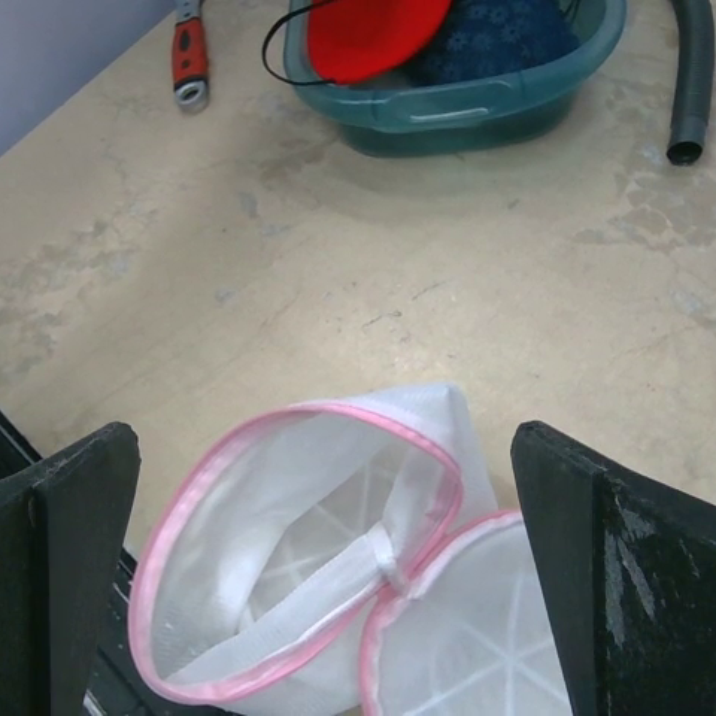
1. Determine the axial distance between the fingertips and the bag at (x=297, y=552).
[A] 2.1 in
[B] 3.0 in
B
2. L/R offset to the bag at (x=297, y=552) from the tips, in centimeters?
1.9 cm left
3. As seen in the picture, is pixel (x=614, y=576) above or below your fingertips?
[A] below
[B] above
A
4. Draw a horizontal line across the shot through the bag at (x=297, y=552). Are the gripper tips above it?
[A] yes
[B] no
A
